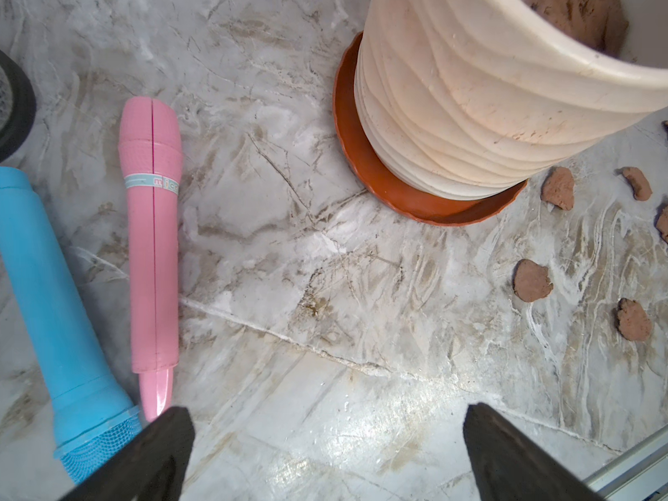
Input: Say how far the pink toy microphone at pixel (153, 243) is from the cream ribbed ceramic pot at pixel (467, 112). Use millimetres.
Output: 231 mm
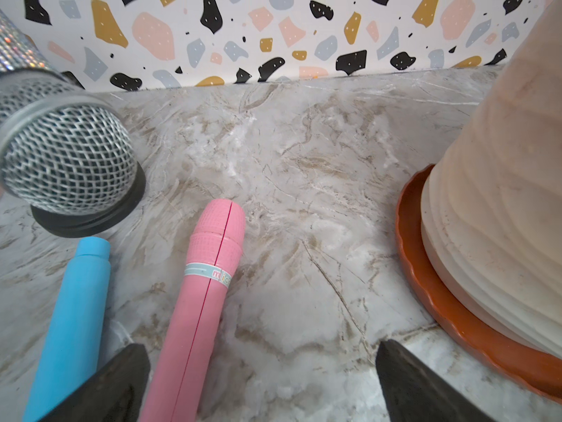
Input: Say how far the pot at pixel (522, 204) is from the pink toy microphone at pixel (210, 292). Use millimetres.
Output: 194 mm
